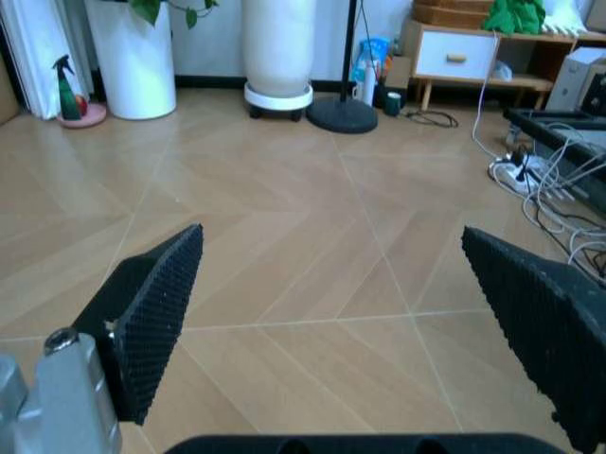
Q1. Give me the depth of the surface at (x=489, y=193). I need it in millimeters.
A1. 1280

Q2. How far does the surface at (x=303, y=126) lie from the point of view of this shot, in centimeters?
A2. 166.5

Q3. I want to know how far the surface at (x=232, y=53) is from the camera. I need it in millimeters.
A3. 1973

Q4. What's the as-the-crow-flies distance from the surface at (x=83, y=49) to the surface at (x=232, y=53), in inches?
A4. 32.6

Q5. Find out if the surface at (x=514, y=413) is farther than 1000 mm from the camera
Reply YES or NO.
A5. NO

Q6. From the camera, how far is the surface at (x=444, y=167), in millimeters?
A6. 1411

